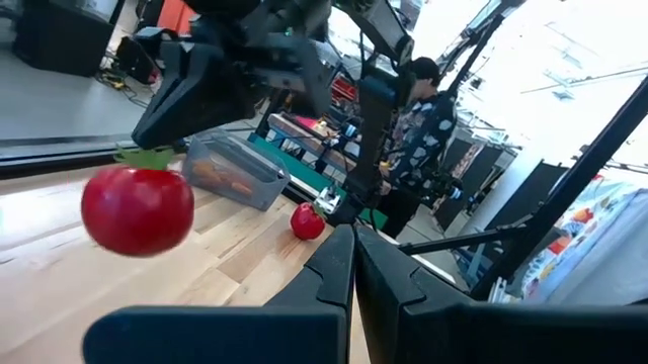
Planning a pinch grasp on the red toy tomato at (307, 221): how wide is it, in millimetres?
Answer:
About 58 mm.
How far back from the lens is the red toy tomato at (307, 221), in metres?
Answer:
The camera is 0.611 m from the red toy tomato at (307, 221).
